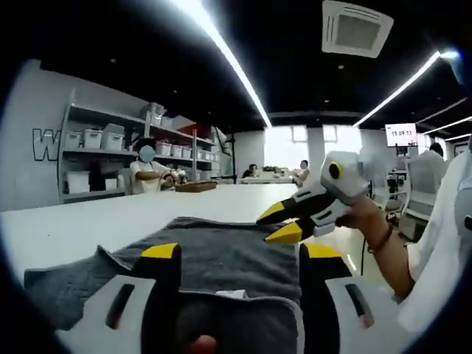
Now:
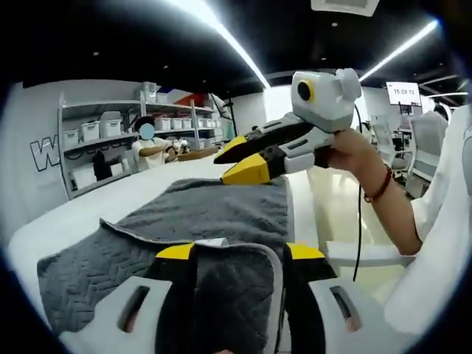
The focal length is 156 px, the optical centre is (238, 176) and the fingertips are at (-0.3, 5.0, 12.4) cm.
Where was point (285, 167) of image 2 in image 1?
[313, 234]
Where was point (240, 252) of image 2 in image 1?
[263, 304]
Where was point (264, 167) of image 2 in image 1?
[299, 234]
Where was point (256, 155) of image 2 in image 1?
[294, 223]
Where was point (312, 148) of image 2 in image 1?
[334, 218]
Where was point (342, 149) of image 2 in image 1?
[355, 214]
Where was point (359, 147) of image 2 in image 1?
[368, 211]
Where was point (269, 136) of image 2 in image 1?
[302, 205]
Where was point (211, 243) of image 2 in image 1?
[233, 294]
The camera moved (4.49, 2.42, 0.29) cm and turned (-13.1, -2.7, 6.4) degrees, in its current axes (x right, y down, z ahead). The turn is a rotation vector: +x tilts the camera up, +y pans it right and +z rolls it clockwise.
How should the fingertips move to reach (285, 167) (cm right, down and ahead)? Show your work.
In image 1: (313, 234)
Lens distortion: too large to triangulate
Estimated depth: about 15.3 cm
Right of the camera = (x - centre x) * depth / focal length = (285 - 238) * 15.3 / 156 = 4.6 cm
Down from the camera = (y - centre y) * depth / focal length = (167 - 176) * 15.3 / 156 = -0.9 cm
From the fingertips = (right, down, depth) - fingertips = (4.6, -0.9, 15.3) - (-0.3, 5.0, 12.4) = (4.9, -5.9, 2.9) cm
Between the fingers? no
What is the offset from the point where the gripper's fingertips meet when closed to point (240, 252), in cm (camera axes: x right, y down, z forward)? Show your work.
In image 1: (263, 304)
Lens distortion: too large to triangulate
Estimated depth: about 14.6 cm
Right of the camera: about 0.1 cm
Down from the camera: about 7.8 cm
From the fingertips = (right, down, depth) - fingertips = (0.1, 7.8, 14.6) - (-0.3, 5.0, 12.4) = (0.4, 2.8, 2.2) cm
Between the fingers? no
